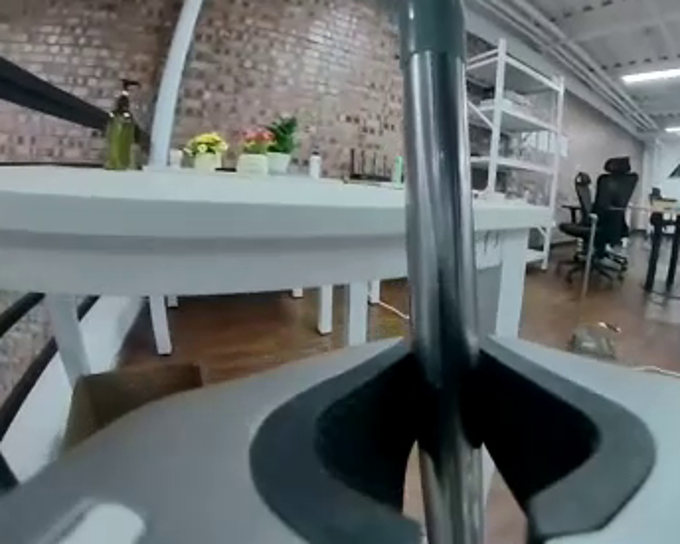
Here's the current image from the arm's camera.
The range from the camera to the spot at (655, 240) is 4.9ft.
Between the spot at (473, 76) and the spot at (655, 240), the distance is 6.9ft.
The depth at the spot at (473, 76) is 6.6ft.
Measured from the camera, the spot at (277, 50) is 5.9ft away.
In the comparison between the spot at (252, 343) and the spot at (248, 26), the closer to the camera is the spot at (252, 343).
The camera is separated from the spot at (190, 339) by 4.4ft.
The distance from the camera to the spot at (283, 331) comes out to 4.8ft.
